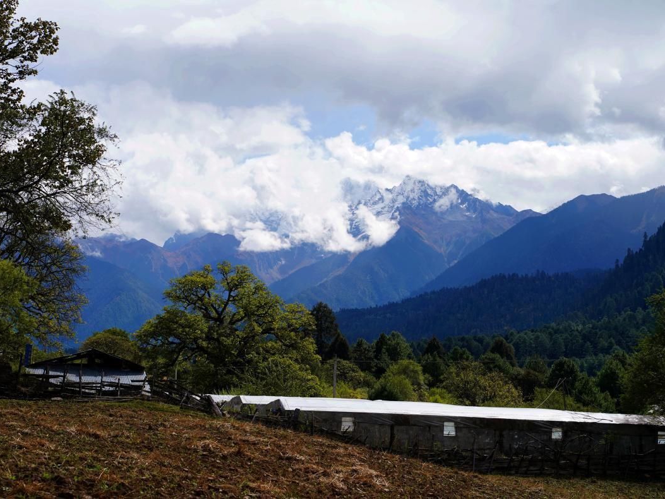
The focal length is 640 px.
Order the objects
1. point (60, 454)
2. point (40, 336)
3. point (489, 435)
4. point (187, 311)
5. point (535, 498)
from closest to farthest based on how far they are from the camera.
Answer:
1. point (60, 454)
2. point (535, 498)
3. point (489, 435)
4. point (40, 336)
5. point (187, 311)

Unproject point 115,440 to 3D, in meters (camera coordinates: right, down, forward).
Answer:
(-6.32, 5.55, 18.48)

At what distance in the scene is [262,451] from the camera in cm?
2023

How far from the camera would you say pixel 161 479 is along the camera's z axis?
15.6 m

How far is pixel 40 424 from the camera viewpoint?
759 inches

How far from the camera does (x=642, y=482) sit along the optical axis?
110 ft

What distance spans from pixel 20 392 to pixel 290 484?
21098 millimetres

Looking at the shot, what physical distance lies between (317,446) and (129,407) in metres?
10.8

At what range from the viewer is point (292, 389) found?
168 ft

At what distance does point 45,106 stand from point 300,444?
14549 millimetres

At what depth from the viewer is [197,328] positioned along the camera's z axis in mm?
55393

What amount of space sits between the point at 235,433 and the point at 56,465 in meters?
8.18

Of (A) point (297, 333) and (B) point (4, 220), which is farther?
(A) point (297, 333)

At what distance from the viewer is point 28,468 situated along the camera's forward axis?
1434cm

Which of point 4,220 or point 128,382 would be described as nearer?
point 4,220

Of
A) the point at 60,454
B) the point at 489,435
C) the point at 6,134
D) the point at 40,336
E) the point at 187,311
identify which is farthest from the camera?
the point at 187,311

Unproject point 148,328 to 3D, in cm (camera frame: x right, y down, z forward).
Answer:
(-1632, 696, 5623)

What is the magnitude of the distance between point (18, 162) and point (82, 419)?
29.7 feet

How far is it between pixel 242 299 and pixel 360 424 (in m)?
29.1

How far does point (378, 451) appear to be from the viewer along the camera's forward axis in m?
26.6

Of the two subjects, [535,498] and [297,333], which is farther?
[297,333]

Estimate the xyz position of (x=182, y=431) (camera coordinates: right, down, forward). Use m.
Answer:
(-5.11, 6.17, 21.59)

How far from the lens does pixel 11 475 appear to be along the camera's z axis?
13.7m
